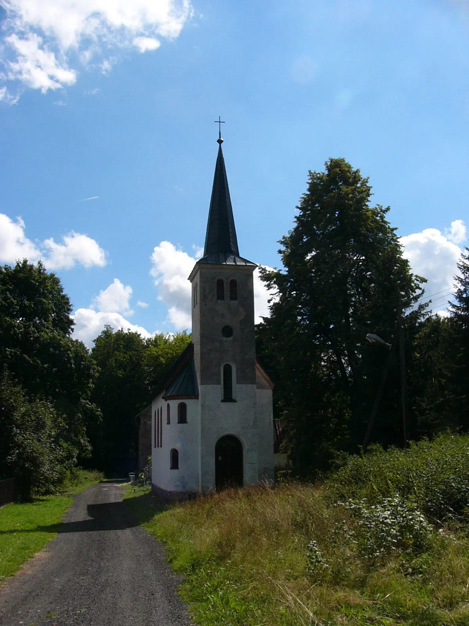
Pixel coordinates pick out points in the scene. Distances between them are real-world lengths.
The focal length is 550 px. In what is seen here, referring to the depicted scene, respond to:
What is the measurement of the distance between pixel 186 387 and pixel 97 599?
1871 cm

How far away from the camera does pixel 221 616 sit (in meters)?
7.28

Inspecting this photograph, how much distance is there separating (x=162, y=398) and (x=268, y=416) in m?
6.54

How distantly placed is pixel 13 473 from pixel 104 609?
21.3 meters

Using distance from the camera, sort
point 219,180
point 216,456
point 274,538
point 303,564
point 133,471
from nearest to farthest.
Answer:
point 303,564 < point 274,538 < point 216,456 < point 219,180 < point 133,471

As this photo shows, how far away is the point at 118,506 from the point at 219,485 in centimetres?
508

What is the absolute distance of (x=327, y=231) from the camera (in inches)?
1142

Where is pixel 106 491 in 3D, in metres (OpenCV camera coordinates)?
(-8.64, 12.07, 37.03)

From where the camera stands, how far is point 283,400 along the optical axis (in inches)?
1281

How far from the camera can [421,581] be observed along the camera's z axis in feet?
24.5

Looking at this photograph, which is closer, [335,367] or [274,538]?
[274,538]

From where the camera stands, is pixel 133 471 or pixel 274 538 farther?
pixel 133 471

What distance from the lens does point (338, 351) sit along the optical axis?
91.8ft

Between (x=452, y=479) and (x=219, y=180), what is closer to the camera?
(x=452, y=479)

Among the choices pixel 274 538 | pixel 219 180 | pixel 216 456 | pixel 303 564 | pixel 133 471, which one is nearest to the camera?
pixel 303 564

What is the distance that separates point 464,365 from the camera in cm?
2459

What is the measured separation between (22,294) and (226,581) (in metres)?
30.9

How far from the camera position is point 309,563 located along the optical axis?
844 centimetres

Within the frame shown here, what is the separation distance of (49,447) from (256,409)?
38.9 feet

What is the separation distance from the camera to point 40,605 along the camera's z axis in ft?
27.4

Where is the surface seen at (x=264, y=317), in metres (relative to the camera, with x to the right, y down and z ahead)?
(1.88, 0.31, 34.44)

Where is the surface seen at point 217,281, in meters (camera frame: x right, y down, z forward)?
(-0.91, -1.62, 28.48)

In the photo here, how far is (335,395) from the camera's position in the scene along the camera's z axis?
28.6 meters
